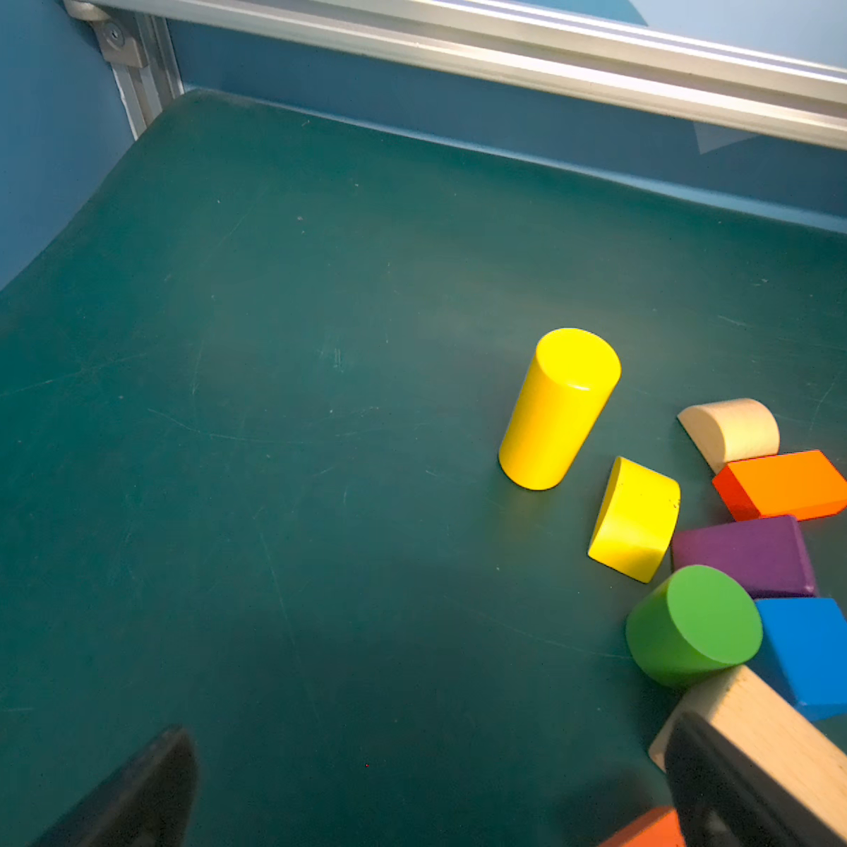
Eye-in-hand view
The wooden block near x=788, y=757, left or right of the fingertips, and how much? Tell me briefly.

97 millimetres to the right or so.

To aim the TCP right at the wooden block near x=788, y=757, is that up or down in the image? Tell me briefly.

Down from the camera's view.

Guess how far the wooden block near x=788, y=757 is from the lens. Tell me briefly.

I'd estimate 127 millimetres.

